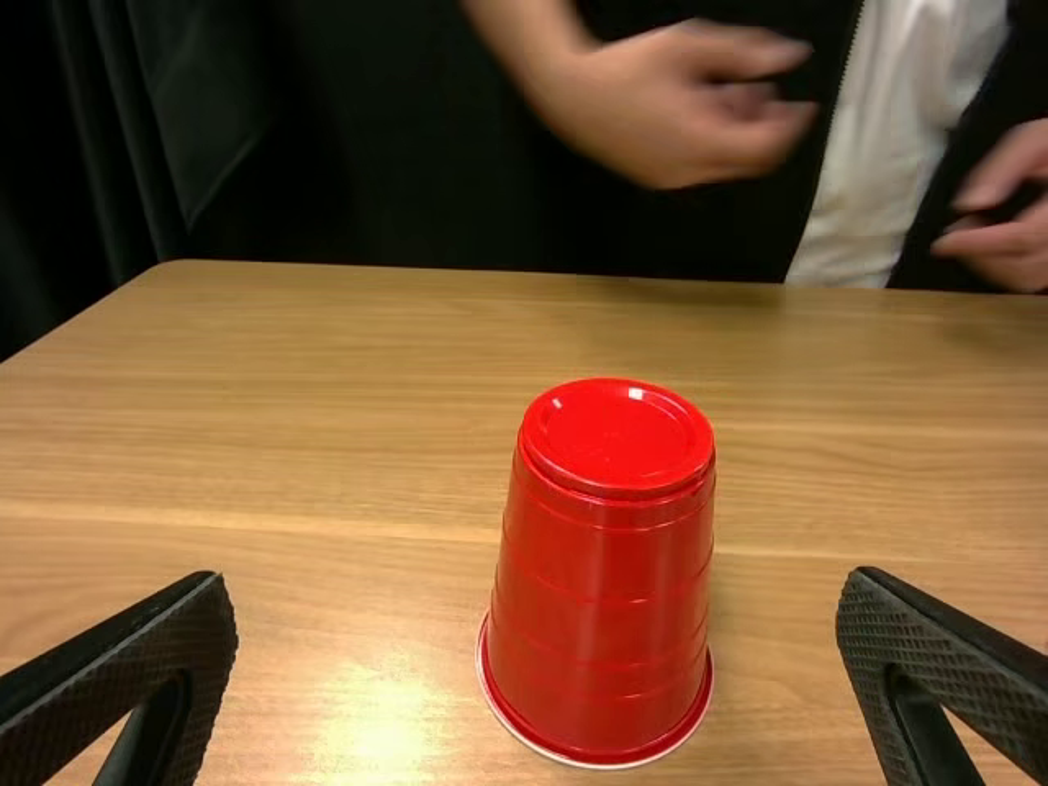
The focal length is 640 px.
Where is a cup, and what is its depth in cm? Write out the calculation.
Location: (595, 664)
Opposite edges: (497, 573), (708, 574)
Apparent span = sqrt((708 - 497)**2 + (574 - 573)**2) = 211 px
Real span ~ 7.0 cm
Depth = focal length * real span / apparent span = 640 * 7.0 / 211 = 21.2 cm
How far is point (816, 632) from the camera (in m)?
0.271
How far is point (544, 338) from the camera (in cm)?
50.2
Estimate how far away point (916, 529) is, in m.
0.327
